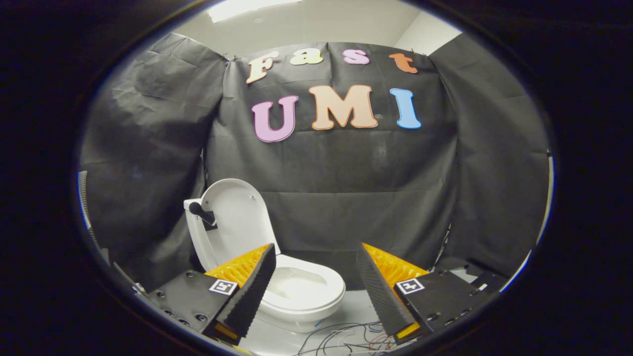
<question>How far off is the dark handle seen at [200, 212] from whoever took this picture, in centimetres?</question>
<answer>It's roughly 38.7 cm from the lens.</answer>
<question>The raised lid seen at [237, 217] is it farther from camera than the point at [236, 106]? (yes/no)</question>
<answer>no</answer>
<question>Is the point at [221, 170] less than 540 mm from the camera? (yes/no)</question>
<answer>no</answer>
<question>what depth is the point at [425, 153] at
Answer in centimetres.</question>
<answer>70.1 cm or so.</answer>
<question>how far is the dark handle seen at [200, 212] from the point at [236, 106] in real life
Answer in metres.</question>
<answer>Straight line: 0.855 m.</answer>
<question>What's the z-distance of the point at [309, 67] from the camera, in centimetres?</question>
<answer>72.6 cm, roughly.</answer>
